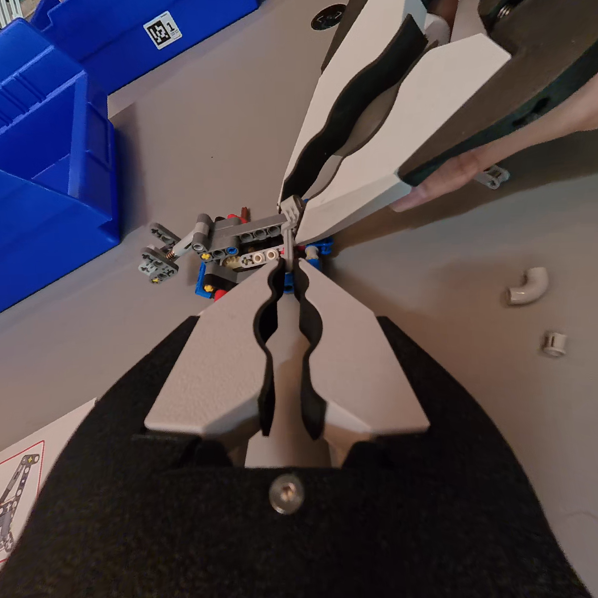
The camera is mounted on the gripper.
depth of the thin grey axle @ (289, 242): 146mm.
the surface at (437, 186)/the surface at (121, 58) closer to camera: The surface at (437, 186).
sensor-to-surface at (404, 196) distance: 128mm.
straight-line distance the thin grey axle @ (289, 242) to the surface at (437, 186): 69mm.
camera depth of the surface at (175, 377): 75mm.
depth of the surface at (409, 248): 164mm.
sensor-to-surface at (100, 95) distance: 290mm.
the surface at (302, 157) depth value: 138mm.
